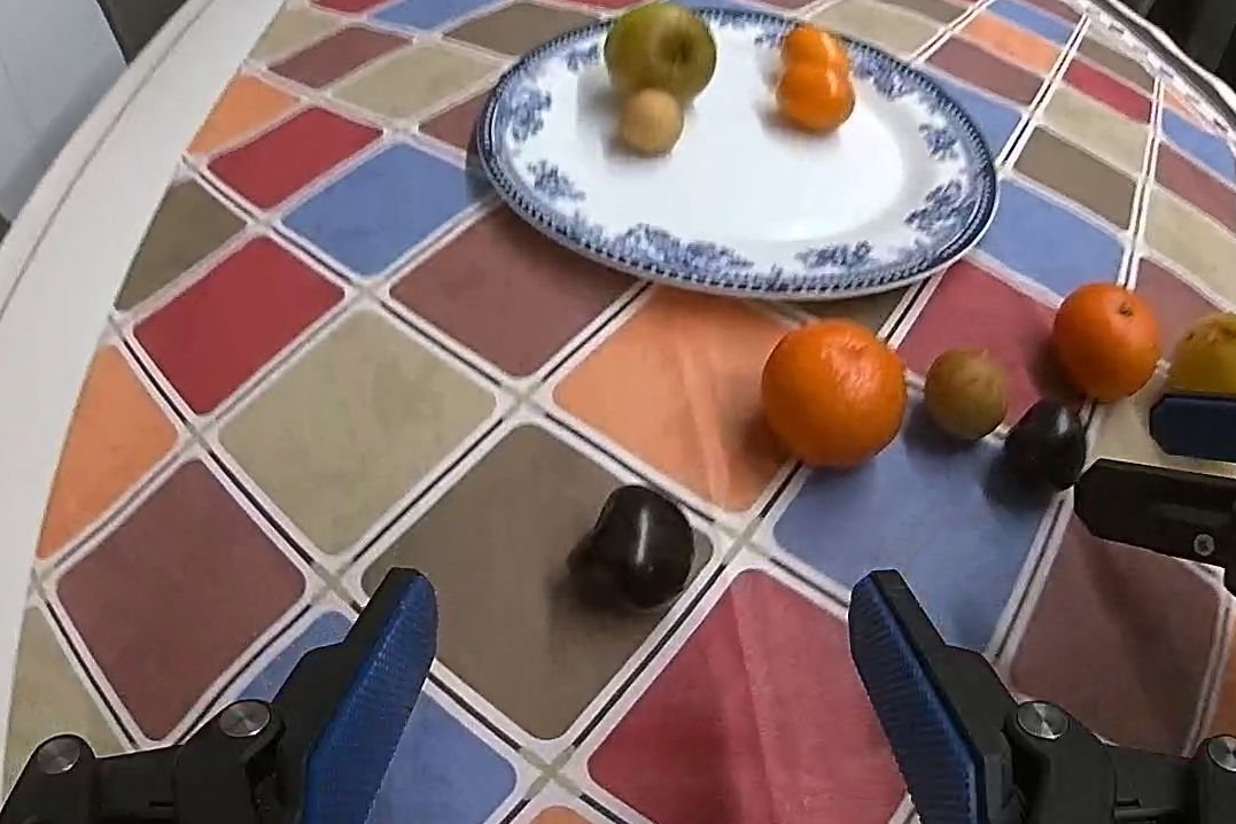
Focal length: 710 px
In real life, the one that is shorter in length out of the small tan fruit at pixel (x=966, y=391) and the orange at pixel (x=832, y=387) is the small tan fruit.
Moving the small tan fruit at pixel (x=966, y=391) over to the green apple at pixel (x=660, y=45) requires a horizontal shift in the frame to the left.
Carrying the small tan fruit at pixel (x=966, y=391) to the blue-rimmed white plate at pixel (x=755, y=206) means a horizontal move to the left in the frame.
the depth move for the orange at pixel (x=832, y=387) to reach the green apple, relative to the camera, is farther
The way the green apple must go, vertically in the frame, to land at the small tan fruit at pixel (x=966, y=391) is down.
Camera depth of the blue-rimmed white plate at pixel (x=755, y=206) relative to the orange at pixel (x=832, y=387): farther.
